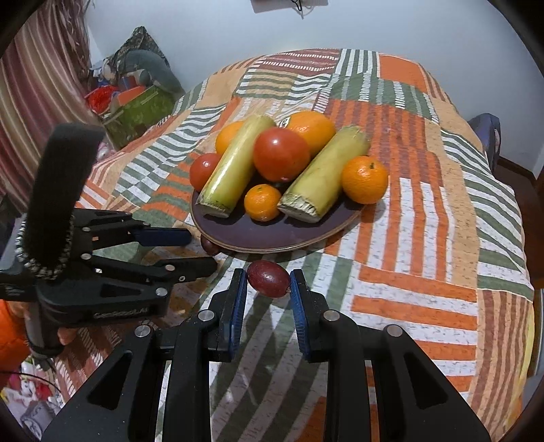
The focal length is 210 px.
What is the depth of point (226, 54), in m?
0.992
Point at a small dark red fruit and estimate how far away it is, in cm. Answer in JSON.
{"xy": [269, 278], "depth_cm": 11.3}
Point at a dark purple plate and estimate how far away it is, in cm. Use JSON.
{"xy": [237, 232], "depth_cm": 18.6}
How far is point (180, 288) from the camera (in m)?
0.164
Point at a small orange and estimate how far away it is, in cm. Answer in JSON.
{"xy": [365, 178], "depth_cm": 13.3}
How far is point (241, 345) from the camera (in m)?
0.123
